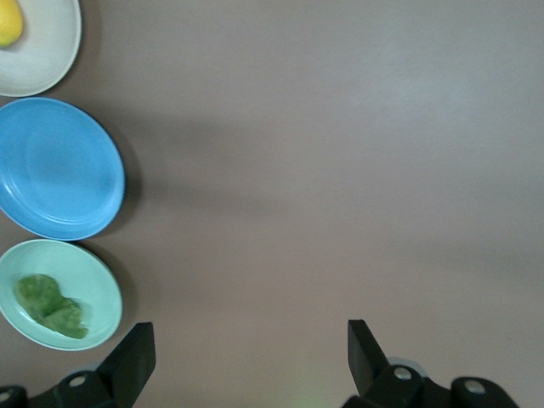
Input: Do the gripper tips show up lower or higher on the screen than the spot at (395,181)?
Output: lower
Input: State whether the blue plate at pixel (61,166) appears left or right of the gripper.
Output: left
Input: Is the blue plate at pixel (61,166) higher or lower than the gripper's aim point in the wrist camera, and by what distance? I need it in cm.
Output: up: 8.0
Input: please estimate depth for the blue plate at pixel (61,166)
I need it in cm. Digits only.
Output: 45.7
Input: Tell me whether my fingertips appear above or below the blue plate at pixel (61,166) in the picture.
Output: below
